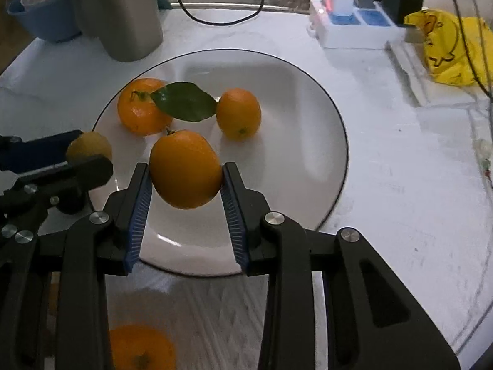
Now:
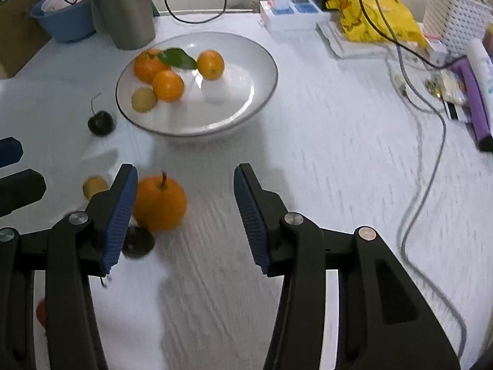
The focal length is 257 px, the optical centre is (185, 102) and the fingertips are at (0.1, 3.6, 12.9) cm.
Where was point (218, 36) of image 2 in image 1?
[252, 57]
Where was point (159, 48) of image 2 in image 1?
[159, 77]
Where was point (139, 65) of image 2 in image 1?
[125, 105]
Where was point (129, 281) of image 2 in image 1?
out of view
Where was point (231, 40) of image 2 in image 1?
[272, 68]
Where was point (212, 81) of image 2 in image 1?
[240, 143]
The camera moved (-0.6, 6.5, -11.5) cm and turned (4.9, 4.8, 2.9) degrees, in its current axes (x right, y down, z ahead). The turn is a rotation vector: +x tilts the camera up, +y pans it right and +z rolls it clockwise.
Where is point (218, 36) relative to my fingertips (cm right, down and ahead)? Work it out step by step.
Match in image 1: (252, 57)
Lens distortion: small
With the camera's turn undone = (252, 57) rotated by (-4.9, -4.8, -2.9) degrees = (227, 77)
Disparity in y = 77 - 36 = 41 px
Pixels from centre = 77 - 102 = -25 px
Depth = (focal length · move down - pixels from centre · move ahead) / disparity = (257 · 6.5 - (-25) · (-11.5)) / 41 = (1670.5 - 287.5) / 41 = 1383 / 41 = 33.7 cm
Right of the camera ≈ 4.5 cm
Down from the camera ≈ -8.9 cm
Offset = (right, down, depth) - fingertips = (4.5, -8.9, 33.7) - (0.1, 3.6, 12.9) = (4.4, -12.5, 20.8) cm
If I closed now, would that point be between the fingertips? no
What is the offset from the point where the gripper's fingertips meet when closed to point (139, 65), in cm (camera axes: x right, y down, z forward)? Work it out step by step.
Match in image 1: (125, 105)
Lens distortion: small
With the camera's turn undone = (125, 105) rotated by (-4.9, -4.8, -2.9) degrees = (102, 131)
Disparity in y = 131 - 65 = 66 px
Pixels from centre = 131 - 102 = 29 px
Depth = (focal length · move down - pixels from centre · move ahead) / disparity = (257 · 6.5 - 29 · (-11.5)) / 66 = (1670.5 - (-333.5)) / 66 = 2004 / 66 = 30.4 cm
Right of the camera = (x - centre x) · depth / focal length = (139 - 185) · 30.4 / 257 = -5.4 cm
Down from the camera = (y - centre y) · depth / focal length = (65 - 102) · 30.4 / 257 = -4.4 cm
Offset = (right, down, depth) - fingertips = (-5.4, -4.4, 30.4) - (0.1, 3.6, 12.9) = (-5.5, -8.0, 17.5) cm
If I closed now, would that point be between the fingertips? no
